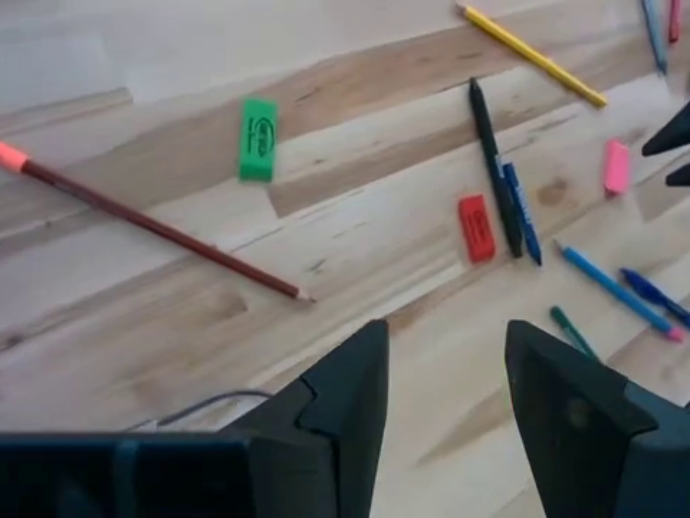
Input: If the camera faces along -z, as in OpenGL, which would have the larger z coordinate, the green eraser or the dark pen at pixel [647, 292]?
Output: the green eraser
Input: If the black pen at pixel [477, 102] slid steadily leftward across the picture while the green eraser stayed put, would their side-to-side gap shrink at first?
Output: yes
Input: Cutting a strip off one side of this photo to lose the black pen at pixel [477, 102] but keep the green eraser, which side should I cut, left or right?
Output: right
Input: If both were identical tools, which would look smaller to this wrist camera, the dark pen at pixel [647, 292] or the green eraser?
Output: the dark pen
